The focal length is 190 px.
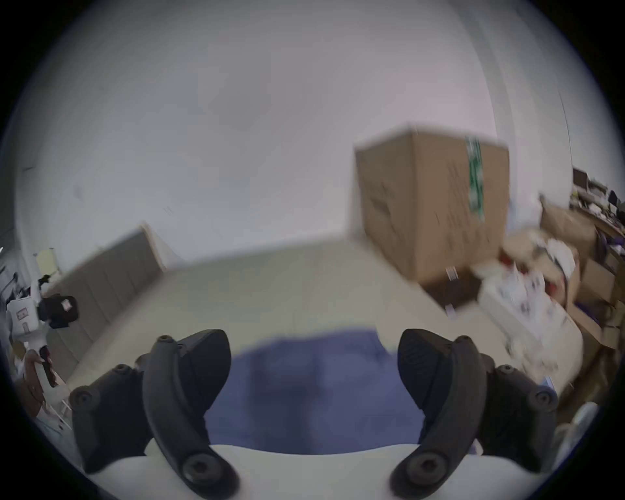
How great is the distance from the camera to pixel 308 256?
92.1 centimetres

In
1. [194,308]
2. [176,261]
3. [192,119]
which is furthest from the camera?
[176,261]

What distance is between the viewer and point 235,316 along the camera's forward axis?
57.2cm

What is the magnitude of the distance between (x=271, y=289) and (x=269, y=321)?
0.572ft

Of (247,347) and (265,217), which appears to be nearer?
(247,347)

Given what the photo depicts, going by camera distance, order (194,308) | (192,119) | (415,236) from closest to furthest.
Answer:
(415,236) < (194,308) < (192,119)

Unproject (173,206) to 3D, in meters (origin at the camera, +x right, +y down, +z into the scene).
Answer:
(-0.934, -0.291, 0.989)

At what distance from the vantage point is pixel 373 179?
0.80 m

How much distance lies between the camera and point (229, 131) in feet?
2.78

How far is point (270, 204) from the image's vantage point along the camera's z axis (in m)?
1.05

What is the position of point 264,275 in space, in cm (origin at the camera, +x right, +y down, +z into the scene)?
(-21.2, 11.4, 80.2)

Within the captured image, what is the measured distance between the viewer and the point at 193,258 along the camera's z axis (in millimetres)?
1143

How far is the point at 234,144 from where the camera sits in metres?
0.88

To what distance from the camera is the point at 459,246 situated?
0.53 metres

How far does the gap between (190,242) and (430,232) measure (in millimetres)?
1349

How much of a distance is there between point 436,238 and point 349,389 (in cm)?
51.0

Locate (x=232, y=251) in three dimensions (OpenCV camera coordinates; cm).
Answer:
(-52.4, 1.0, 114.2)

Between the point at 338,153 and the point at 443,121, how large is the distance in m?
0.82

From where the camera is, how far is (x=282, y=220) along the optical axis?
109.1cm

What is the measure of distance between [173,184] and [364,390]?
1386 millimetres

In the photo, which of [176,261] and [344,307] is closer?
[344,307]

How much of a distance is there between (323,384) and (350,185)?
993 millimetres
